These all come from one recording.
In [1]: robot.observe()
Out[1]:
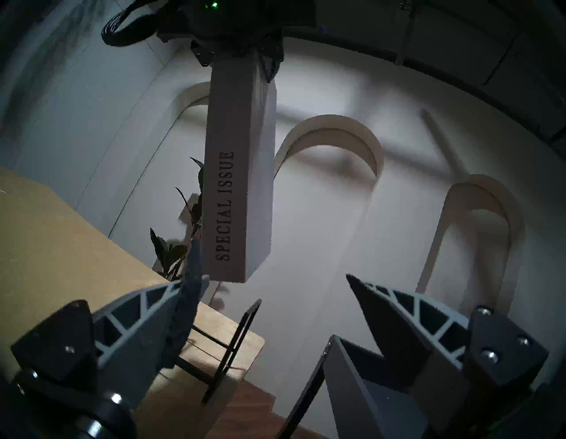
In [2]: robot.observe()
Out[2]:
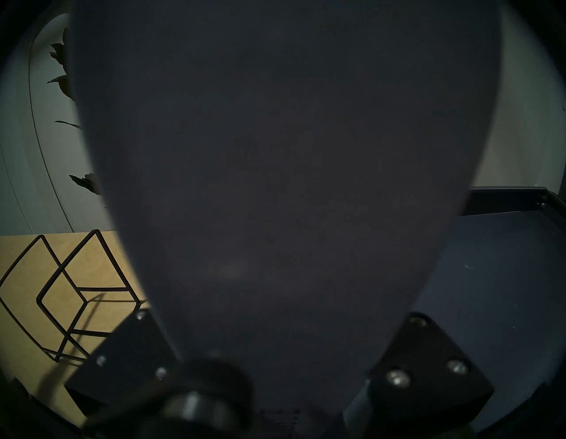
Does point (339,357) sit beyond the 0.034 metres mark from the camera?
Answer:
Yes.
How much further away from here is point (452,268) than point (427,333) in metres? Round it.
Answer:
0.2 metres.
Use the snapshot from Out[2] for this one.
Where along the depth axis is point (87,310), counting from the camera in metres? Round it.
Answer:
0.3 metres.
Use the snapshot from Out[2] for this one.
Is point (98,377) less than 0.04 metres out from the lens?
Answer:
No.
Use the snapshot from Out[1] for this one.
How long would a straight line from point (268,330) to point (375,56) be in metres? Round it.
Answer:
2.7 metres.
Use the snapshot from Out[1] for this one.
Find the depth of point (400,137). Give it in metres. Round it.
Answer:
1.6 metres.
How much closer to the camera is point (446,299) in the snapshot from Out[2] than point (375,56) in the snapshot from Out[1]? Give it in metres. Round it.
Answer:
1.7 metres.
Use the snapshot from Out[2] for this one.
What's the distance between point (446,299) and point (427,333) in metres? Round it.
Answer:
0.2 metres.
